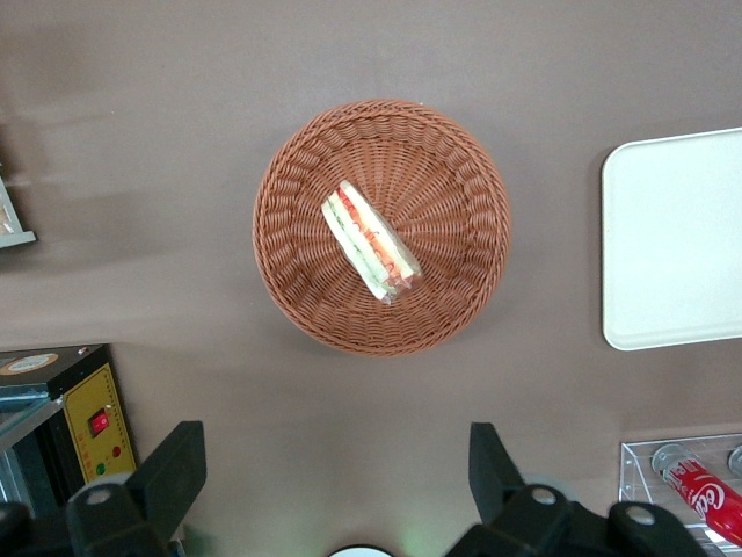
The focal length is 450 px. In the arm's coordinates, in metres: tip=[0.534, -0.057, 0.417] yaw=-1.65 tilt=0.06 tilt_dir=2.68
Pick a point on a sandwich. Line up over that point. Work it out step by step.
Sandwich: at (371, 240)
Where the gripper would land: (367, 269)
Offset right in the image ≈ 0.004 m
Offset up in the image ≈ 0.027 m
Image right, in the arm's axes = (cos(yaw), sin(yaw)) = (cos(-1.65), sin(-1.65)) = (-0.079, -0.997)
Image up, in the arm's axes = (-sin(yaw), cos(yaw)) = (0.997, -0.079)
Move = offset right × image right + offset up × image up = 0.004 × (-0.079, -0.997) + 0.027 × (0.997, -0.079) = (0.027, -0.006) m
Goal = tip + move = (0.534, -0.057) + (0.027, -0.006) = (0.561, -0.063) m
Distance to move = √(0.027² + (-0.006)²) = 0.028 m
Lined up to begin with (within 0.02 m)? 0.028 ≥ 0.02, so no
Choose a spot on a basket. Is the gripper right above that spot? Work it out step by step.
Basket: at (470, 273)
Where the gripper would land: (367, 269)
Offset right in the image ≈ 0.122 m
Offset up in the image ≈ -0.021 m
Image right, in the arm's axes = (cos(yaw), sin(yaw)) = (cos(-1.65), sin(-1.65)) = (-0.079, -0.997)
Image up, in the arm's axes = (-sin(yaw), cos(yaw)) = (0.997, -0.079)
Move = offset right × image right + offset up × image up = 0.122 × (-0.079, -0.997) + (-0.021) × (0.997, -0.079) = (-0.031, -0.120) m
Goal = tip + move = (0.534, -0.057) + (-0.031, -0.120) = (0.503, -0.177) m
Distance to move = √((-0.031)² + (-0.120)²) = 0.124 m
Lined up (within 0.02 m)? 0.124 ≥ 0.02, so no
